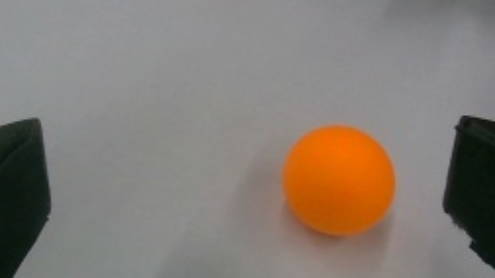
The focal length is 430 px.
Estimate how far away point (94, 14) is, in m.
0.273
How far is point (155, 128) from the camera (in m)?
0.203
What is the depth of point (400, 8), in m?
0.304
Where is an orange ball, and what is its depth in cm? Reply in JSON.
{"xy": [339, 181], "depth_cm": 14.4}
